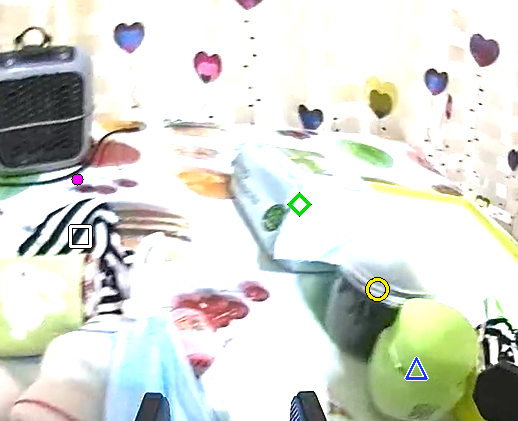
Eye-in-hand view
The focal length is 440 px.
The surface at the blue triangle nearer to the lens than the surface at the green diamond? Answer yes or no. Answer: yes
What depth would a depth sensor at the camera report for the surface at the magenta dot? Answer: The distance from the camera to the surface at the magenta dot is 42.2 cm.
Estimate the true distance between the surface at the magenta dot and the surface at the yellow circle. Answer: A straight line from the surface at the magenta dot to the surface at the yellow circle would be 32.2 cm long.
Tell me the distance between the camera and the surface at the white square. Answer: In this image, the depth of the surface at the white square is roughly 23.0 cm.
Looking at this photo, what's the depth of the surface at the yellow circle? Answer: The surface at the yellow circle lies at roughly 24.1 cm from the camera.
